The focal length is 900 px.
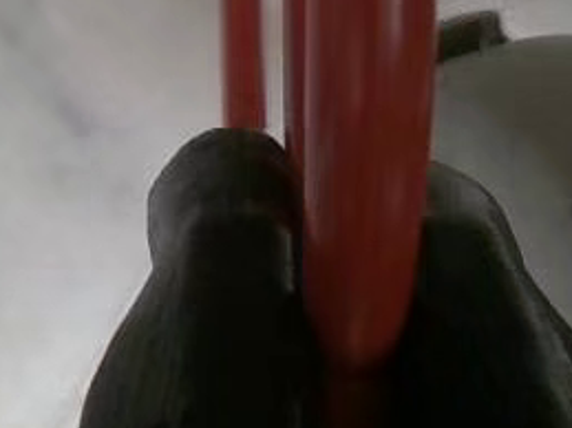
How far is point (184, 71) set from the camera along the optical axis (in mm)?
630

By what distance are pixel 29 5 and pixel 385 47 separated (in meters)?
0.611

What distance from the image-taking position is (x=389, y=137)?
0.061 m

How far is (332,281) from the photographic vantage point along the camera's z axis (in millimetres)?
65

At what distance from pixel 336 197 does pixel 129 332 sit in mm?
19

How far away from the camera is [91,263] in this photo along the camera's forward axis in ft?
2.211

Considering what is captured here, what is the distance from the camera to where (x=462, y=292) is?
0.218 feet

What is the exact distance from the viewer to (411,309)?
6.7 cm

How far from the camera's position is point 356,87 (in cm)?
6.0

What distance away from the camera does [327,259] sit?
64mm

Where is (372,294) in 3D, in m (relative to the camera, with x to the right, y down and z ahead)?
(0.006, 0.005, 0.064)

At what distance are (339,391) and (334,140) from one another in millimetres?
18

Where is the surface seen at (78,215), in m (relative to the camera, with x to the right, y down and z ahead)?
(-0.152, 0.000, 0.663)

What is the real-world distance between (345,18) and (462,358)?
0.079ft

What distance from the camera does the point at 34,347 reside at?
0.698m

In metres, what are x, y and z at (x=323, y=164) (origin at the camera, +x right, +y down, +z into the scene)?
(0.003, -0.003, 0.063)
